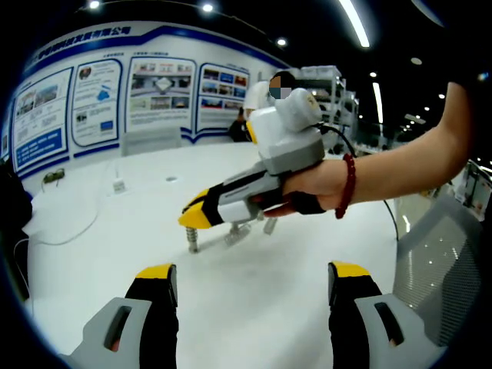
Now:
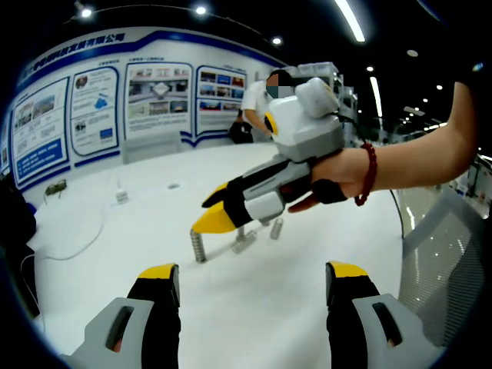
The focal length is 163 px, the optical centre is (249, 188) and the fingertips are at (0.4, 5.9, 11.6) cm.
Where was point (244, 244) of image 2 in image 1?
[237, 237]
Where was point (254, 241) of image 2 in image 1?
[247, 234]
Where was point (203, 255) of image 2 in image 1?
[196, 246]
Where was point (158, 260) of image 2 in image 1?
[152, 250]
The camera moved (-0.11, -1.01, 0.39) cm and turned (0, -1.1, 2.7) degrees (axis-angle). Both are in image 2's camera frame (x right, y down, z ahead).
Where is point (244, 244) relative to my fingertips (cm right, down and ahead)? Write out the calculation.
Match in image 1: (237, 237)
Lens distortion: small
Without the rotation = (237, 237) rotated by (0, 1.1, -2.7) degrees = (242, 237)
Parallax in y = 237 − 244 = -7 px, too small to triangulate
Depth by eye ≈ 25.6 cm
Right of the camera ≈ -0.9 cm
Down from the camera ≈ 9.2 cm
From the fingertips = (right, down, depth) − fingertips = (-0.9, 9.2, 25.6) − (0.4, 5.9, 11.6) = (-1.3, 3.3, 14.0) cm
Is that point where the fingertips would close? no
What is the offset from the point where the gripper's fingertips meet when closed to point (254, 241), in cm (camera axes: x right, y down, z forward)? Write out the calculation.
Match in image 1: (247, 234)
Lens distortion: small
Without the rotation = (247, 234) rotated by (0, 1.1, -2.7) degrees = (252, 234)
Parallax in y = 234 − 241 = -7 px, too small to triangulate
Depth by eye ≈ 27.0 cm
Right of the camera ≈ 0.8 cm
Down from the camera ≈ 9.0 cm
From the fingertips = (right, down, depth) − fingertips = (0.8, 9.0, 27.0) − (0.4, 5.9, 11.6) = (0.4, 3.1, 15.4) cm
Is that point where the fingertips would close? no
